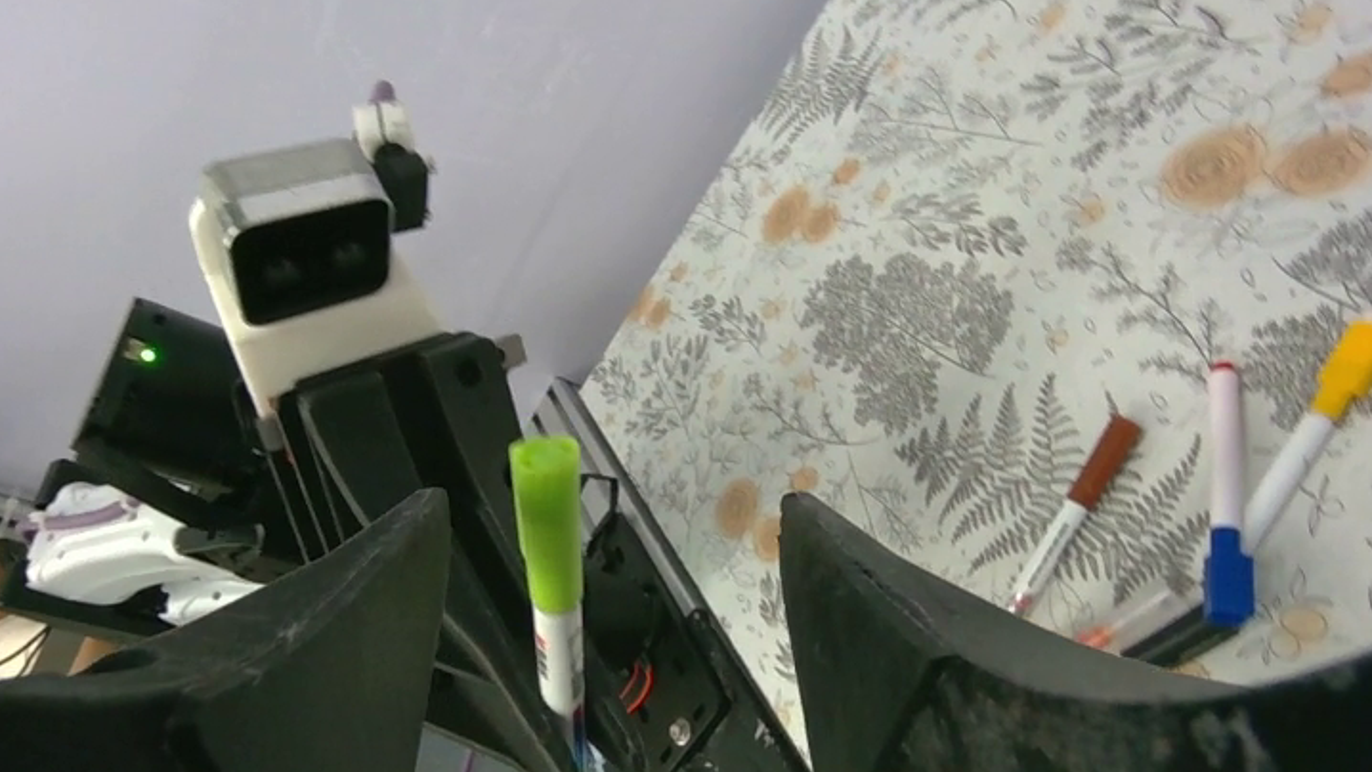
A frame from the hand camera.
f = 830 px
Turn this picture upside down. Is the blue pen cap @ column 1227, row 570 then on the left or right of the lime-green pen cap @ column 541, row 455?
Left
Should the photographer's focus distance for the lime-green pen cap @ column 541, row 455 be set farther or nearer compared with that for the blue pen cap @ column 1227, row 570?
Nearer
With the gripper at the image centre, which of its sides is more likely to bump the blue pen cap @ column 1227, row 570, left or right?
Right
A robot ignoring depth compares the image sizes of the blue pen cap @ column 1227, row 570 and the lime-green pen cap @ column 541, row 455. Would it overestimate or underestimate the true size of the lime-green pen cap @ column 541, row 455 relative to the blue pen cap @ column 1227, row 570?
Overestimate
